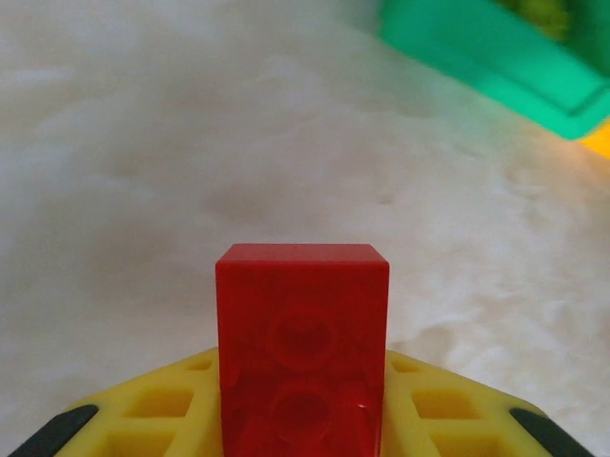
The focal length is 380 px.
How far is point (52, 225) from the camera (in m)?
0.121
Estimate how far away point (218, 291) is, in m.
0.065
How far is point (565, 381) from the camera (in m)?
0.221
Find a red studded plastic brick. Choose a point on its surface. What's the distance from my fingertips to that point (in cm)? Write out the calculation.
Where the fingertips would meet: pixel (301, 368), depth ≈ 9.4 cm
Red studded plastic brick: pixel (303, 307), depth ≈ 6.6 cm
Forward = object depth - fingertip depth = 6.6 - 9.4 = -2.8 cm
Right of the fingertips ≈ 0.0 cm
Down from the fingertips ≈ -2.1 cm
Distance = √(forward² + right² + down²) = √((-2.8)² + 0.0² + (-2.1)²) = 3.5 cm
